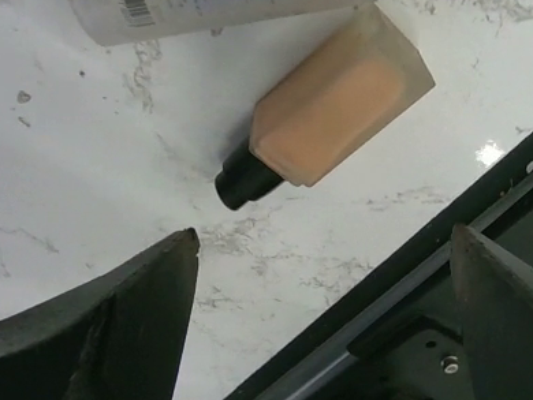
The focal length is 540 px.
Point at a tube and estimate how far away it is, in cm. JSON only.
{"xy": [335, 111], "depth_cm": 19.6}
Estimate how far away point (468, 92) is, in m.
0.231
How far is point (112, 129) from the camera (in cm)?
22.8
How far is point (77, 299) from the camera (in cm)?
9.4
